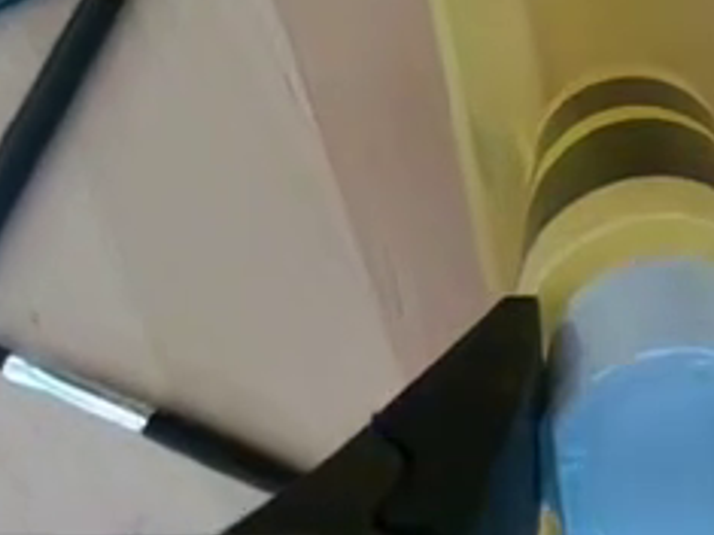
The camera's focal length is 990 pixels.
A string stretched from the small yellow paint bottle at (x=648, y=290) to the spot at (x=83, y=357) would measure 0.150 m.
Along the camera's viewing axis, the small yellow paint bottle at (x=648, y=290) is 0.096 m out.
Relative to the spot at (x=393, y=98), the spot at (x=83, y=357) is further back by 0.030 m.
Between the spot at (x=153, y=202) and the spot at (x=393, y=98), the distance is 0.052 m.
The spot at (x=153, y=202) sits 0.206 m from the camera.
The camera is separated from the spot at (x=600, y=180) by 0.119 m.
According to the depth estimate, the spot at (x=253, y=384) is 0.215 m from the camera.
